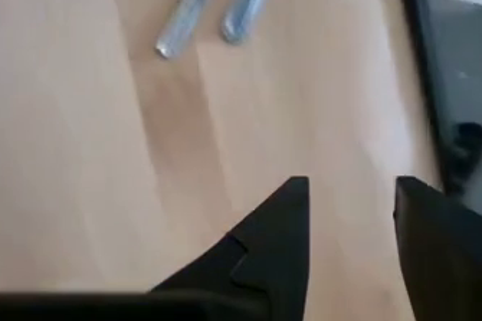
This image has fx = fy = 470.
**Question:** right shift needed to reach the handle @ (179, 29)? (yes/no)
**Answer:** no

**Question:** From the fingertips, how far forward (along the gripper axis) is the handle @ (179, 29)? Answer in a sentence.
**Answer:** Looking down the gripper's axis, the fingertips are behind the handle @ (179, 29) by 8.5in.

